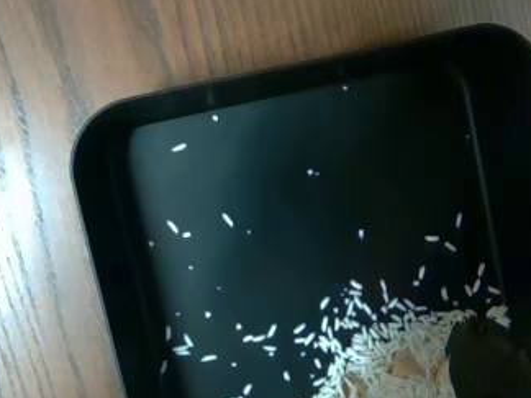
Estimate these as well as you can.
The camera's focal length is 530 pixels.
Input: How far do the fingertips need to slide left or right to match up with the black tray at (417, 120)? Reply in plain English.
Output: The arm's lateral step to align the jaws with the black tray at (417, 120) is 4 in to the right.
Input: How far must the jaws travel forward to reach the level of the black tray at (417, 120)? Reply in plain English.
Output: Moving straight along its axis, the tool tip reaches the level of the black tray at (417, 120) after 6 in.
